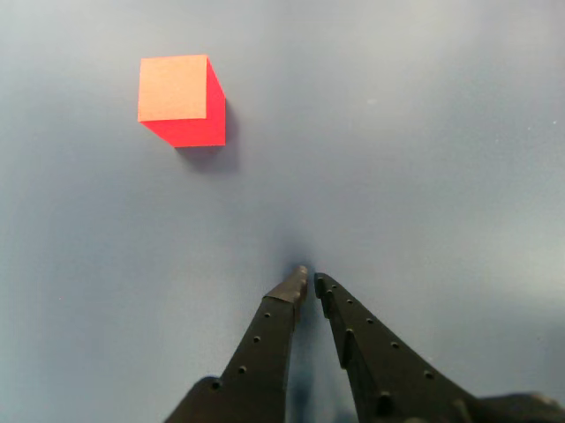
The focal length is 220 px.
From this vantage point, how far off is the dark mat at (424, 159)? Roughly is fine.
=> 14cm
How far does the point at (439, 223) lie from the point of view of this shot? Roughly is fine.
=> 14cm
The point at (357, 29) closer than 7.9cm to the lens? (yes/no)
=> no
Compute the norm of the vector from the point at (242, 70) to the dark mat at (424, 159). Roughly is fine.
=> 14cm
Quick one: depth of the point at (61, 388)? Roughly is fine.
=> 13cm
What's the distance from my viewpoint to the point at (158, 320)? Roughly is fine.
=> 14cm
